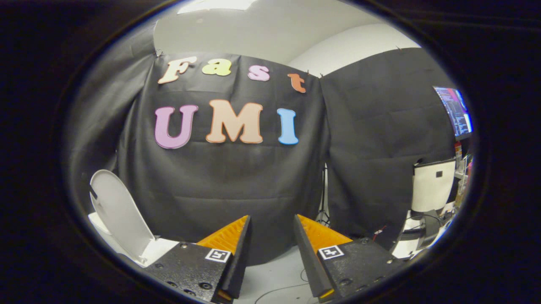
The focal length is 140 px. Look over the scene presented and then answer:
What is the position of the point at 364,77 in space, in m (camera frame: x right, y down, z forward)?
(0.696, -0.693, 0.691)

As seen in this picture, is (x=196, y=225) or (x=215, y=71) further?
(x=215, y=71)

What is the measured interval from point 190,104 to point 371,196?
1306 mm

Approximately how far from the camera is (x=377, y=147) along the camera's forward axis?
0.674 meters

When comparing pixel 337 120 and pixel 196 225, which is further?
pixel 337 120

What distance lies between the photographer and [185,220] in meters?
0.541

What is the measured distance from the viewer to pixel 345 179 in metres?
0.853

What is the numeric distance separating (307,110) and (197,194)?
101.9cm

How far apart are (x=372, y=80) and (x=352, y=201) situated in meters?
1.028

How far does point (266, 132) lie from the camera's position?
0.851 metres

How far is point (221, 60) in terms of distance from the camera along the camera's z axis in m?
0.765

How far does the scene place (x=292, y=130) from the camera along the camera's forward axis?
90.9 centimetres

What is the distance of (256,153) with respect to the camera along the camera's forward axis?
802mm

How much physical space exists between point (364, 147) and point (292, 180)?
54.5 cm

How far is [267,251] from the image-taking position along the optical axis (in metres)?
0.691

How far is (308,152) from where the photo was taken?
3.015 ft

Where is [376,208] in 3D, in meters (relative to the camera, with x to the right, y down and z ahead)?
(0.652, 0.393, 0.615)

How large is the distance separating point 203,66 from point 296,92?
80.8cm

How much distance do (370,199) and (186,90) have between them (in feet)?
4.728

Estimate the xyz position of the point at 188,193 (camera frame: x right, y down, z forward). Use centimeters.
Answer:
(-45.8, 23.2, 59.1)

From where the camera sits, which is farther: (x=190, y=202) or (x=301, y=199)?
(x=301, y=199)
